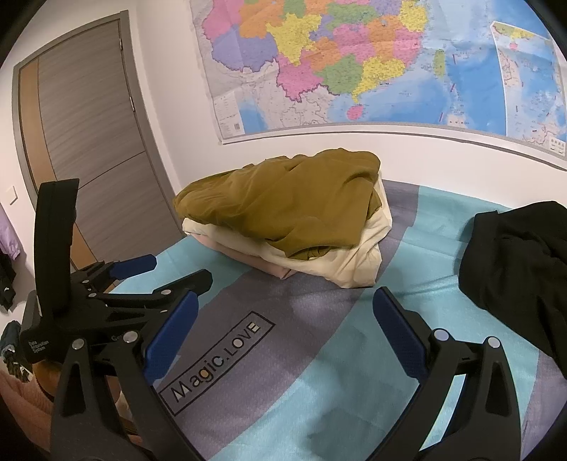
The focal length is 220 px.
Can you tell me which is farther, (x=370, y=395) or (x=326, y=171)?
(x=326, y=171)

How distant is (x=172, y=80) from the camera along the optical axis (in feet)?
2.378

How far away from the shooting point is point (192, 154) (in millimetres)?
938

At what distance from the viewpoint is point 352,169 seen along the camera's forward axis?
285 mm

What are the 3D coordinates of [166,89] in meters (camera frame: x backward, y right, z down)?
(-0.807, -0.588, -0.695)

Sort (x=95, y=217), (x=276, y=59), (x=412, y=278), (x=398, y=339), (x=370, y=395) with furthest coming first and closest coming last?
(x=95, y=217) → (x=276, y=59) → (x=412, y=278) → (x=370, y=395) → (x=398, y=339)

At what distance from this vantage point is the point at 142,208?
4.081 ft

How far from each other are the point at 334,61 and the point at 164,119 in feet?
3.597

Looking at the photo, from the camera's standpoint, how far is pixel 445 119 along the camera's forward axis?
22.6 centimetres

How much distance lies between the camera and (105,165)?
958mm

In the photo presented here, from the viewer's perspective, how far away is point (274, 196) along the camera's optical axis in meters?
0.270

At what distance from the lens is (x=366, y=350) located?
176 mm

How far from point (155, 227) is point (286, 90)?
1347 mm

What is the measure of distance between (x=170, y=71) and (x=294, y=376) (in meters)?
1.118

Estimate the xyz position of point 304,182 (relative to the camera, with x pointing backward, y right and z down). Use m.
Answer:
(-0.277, 0.025, -0.060)

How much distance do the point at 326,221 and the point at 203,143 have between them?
0.760m

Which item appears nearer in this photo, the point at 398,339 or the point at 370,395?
the point at 398,339
